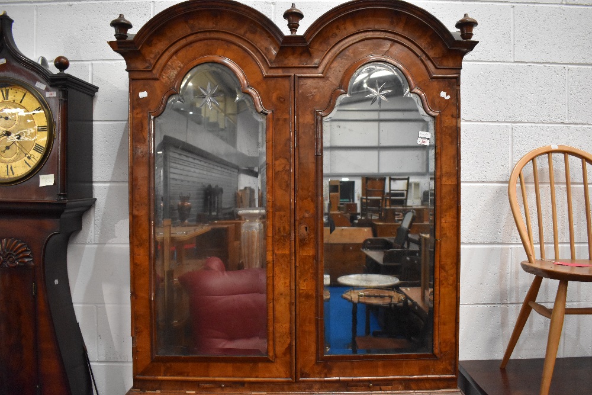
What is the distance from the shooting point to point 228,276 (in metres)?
1.45

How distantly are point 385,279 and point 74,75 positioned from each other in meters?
1.82

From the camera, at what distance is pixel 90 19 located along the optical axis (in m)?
1.98

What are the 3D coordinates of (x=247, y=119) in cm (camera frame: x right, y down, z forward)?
(-18, -29, 142)

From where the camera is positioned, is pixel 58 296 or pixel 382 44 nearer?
pixel 382 44

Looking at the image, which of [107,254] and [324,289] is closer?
[324,289]

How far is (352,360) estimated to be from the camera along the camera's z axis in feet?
4.71

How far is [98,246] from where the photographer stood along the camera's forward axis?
1973 mm

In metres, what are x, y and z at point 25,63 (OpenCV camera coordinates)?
(-1.19, -0.59, 1.69)

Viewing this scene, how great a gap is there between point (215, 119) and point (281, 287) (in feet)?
2.21

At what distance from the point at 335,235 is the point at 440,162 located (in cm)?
47

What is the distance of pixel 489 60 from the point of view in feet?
6.46

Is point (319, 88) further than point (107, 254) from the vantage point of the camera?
No

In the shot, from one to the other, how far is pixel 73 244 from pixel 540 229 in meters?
2.28

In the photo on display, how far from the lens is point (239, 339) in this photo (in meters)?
1.44

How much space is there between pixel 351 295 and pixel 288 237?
0.33m

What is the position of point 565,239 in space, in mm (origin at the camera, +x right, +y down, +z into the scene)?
(1403, 219, 1997)

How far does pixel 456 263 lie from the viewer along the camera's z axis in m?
1.42

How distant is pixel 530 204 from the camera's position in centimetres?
200

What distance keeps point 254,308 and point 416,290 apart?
2.01 feet

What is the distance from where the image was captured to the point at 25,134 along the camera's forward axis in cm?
170
